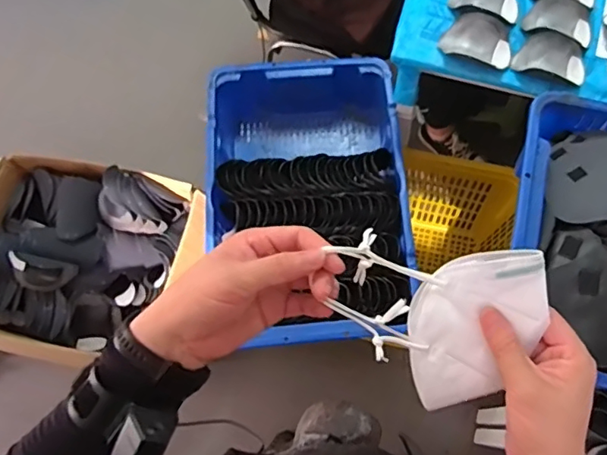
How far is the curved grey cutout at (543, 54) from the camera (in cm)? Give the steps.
Endpoints: (512, 58), (585, 75)
Actual size ≈ 14.7 cm
Size in the image = sqrt((585 - 512)^2 + (75 - 58)^2) = 75 px
Focal length ≈ 540 px
Depth = focal length * actual size / size in the image = 540 * 14.7 / 75 = 105.8 cm
